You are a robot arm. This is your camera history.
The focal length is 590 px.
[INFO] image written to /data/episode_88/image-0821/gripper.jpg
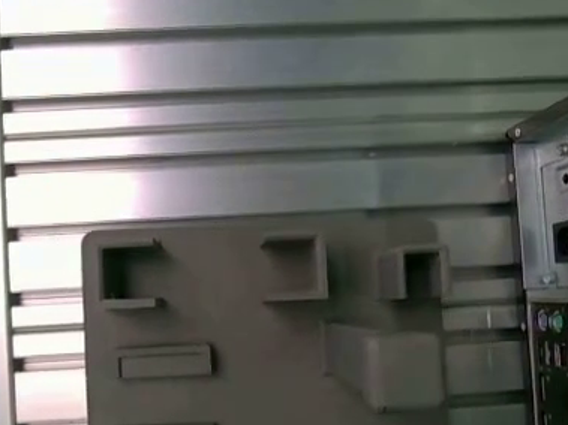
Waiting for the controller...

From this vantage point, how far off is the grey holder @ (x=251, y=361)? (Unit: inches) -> 13.7 inches
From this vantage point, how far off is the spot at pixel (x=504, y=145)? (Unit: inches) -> 15.5 inches
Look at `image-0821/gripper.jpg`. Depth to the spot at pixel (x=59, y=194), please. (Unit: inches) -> 14.0 inches
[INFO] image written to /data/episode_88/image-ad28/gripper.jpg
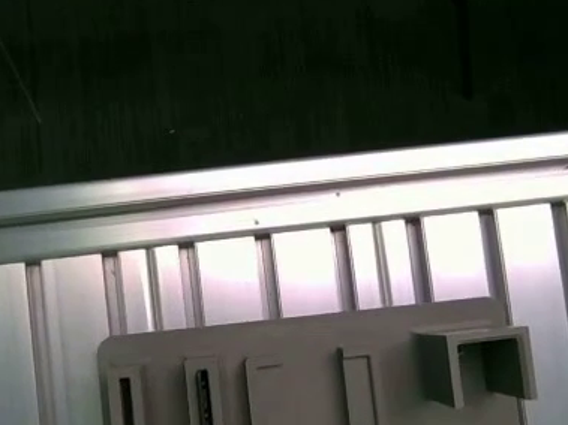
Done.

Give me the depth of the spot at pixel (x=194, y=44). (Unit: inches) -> 46.0 inches
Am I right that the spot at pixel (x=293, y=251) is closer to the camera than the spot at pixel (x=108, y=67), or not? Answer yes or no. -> yes
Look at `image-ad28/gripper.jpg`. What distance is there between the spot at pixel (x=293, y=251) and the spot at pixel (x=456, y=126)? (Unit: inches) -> 37.5 inches
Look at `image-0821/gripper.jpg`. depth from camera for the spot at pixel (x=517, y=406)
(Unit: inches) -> 14.6 inches
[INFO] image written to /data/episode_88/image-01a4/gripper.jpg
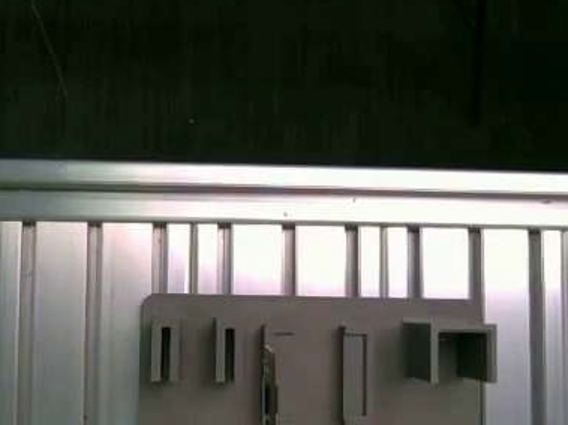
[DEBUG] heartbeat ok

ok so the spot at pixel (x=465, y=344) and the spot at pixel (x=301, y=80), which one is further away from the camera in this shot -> the spot at pixel (x=301, y=80)
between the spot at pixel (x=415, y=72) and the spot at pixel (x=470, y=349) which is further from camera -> the spot at pixel (x=415, y=72)
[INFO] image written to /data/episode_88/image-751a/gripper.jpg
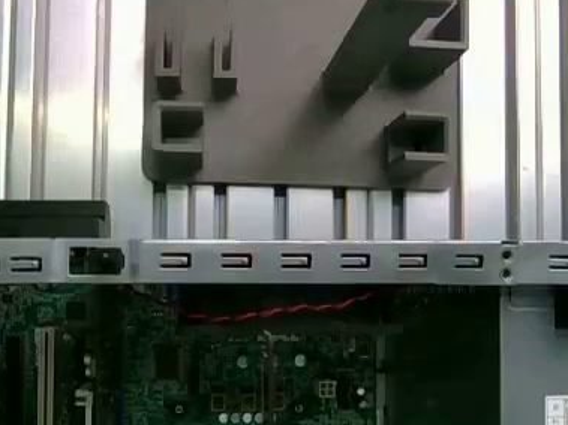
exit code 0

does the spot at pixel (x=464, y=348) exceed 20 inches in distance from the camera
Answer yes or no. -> no
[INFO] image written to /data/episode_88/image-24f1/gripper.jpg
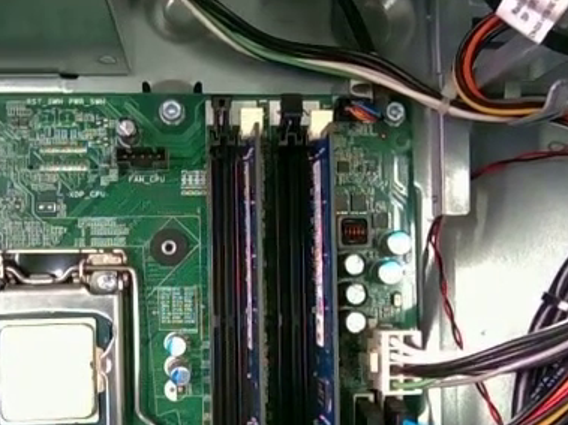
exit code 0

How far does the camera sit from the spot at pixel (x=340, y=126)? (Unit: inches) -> 7.9 inches
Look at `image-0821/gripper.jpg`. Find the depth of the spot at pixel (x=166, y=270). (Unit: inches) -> 13.8 inches
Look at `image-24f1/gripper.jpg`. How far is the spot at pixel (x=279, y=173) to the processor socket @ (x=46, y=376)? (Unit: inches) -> 3.7 inches
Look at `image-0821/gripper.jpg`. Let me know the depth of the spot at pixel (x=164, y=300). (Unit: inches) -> 13.7 inches
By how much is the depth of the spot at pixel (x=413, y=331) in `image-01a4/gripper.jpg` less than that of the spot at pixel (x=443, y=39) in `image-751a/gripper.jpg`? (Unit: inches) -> 2.2 inches
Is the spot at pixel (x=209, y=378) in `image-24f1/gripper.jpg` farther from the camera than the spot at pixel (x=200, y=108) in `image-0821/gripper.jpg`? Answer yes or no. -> no
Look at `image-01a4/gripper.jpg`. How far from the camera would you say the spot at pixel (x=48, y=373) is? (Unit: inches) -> 13.2 inches
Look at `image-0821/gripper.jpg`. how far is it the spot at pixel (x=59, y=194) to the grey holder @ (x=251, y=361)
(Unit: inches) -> 6.1 inches
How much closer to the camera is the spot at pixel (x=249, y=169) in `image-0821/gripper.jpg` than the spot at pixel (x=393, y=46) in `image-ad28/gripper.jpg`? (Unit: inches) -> 33.0 inches
